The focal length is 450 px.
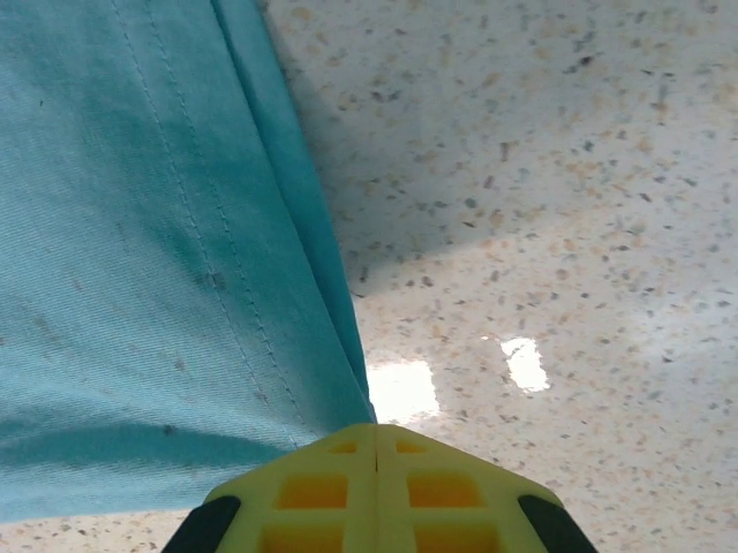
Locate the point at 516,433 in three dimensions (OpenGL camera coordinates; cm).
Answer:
(4.7, -4.9, -14.5)

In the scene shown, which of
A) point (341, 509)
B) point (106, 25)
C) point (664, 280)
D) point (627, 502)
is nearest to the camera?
point (341, 509)

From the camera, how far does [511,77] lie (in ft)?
0.361

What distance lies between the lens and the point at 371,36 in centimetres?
10.6

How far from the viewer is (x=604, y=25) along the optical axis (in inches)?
4.19

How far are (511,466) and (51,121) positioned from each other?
16.5 cm

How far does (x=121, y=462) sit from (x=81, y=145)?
9.1 centimetres

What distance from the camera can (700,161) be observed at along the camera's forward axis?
4.63 inches

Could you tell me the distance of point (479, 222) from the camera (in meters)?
0.122

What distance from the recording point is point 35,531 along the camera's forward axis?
0.153 metres

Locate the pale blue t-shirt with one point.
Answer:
[138,252]

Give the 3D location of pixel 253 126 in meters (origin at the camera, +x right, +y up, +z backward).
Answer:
(-0.028, 0.038, -0.109)

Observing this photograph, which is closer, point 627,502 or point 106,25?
point 106,25

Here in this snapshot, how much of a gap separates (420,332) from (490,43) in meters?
0.078

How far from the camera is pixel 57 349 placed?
0.403ft

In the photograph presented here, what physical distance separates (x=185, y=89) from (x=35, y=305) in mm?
71

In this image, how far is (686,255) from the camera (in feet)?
0.415
